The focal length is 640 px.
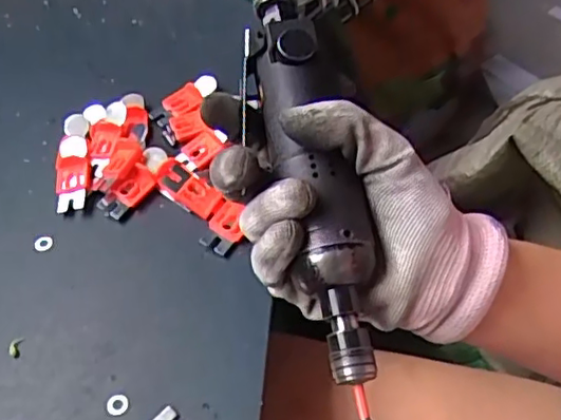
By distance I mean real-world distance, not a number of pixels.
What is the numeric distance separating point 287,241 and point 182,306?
158mm

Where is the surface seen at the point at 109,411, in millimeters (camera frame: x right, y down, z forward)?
(-99, 116, 360)

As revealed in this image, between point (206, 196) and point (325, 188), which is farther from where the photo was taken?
point (206, 196)

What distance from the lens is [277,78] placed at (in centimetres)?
30.5

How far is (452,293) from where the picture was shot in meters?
0.290

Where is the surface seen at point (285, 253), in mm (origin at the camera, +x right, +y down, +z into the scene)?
(2, 19, 272)

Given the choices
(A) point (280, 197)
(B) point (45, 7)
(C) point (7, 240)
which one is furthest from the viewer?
(B) point (45, 7)

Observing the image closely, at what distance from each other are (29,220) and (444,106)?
90.0 cm

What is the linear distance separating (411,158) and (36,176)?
12.84 inches

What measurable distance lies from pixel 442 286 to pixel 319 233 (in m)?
0.061

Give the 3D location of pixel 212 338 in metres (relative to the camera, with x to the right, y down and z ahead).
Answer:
(-0.042, 0.079, 0.388)

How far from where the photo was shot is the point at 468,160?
69.1 cm

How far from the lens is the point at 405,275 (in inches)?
11.11

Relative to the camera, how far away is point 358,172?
288 millimetres

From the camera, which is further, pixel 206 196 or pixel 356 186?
pixel 206 196

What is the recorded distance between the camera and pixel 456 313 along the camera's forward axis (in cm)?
29.3

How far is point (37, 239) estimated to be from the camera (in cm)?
44.5

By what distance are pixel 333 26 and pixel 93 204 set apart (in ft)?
1.772

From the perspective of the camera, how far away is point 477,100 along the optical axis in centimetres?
127.9

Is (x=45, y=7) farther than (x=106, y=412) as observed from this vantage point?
Yes

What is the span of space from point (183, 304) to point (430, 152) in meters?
0.964

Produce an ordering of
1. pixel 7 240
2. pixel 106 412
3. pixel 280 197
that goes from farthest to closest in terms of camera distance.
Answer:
pixel 7 240
pixel 106 412
pixel 280 197

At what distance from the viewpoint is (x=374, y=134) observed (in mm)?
280
